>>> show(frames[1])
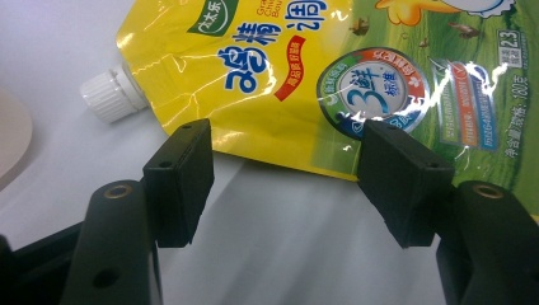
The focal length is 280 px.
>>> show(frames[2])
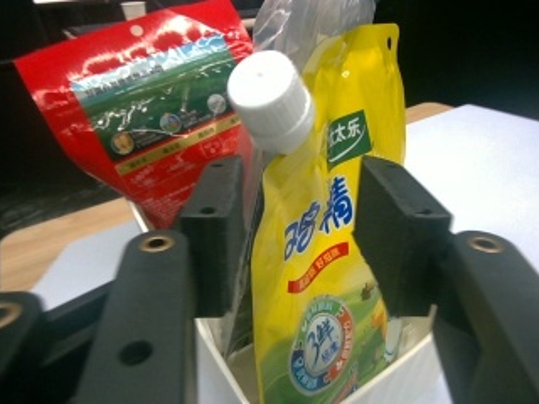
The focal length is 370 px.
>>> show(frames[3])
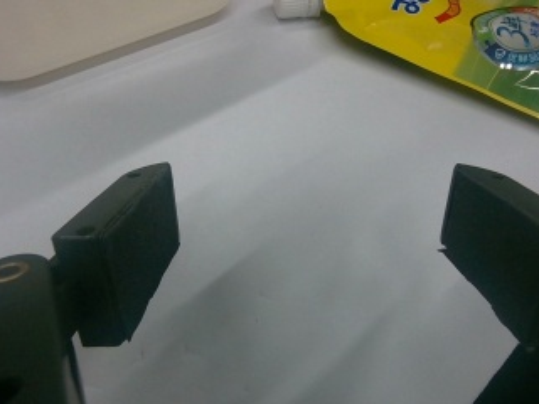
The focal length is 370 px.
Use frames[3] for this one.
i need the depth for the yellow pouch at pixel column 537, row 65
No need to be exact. The depth is 156 millimetres.
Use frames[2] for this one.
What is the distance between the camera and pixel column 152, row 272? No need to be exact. It's about 69 millimetres away.
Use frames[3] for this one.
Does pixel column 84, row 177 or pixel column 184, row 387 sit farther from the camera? pixel column 84, row 177
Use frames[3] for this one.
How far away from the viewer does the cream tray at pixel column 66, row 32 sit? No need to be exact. Roughly 150 millimetres.
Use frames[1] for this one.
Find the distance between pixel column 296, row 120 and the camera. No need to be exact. Maybe 109 millimetres.
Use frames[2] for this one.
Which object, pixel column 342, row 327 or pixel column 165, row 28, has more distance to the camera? Pixel column 165, row 28 is more distant.
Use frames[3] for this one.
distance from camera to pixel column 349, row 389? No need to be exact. It's 100 millimetres away.
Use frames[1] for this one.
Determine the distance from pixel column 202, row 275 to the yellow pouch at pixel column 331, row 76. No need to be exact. approx 91 millimetres
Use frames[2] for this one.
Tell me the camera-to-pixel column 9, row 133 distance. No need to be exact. About 1565 millimetres from the camera.
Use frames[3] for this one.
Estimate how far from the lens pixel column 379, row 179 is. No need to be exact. 140 millimetres from the camera.
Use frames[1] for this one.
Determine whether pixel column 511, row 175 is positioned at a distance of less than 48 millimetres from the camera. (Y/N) N
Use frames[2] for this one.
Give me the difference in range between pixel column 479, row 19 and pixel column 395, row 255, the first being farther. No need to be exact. Pixel column 479, row 19 is 849 millimetres farther back.
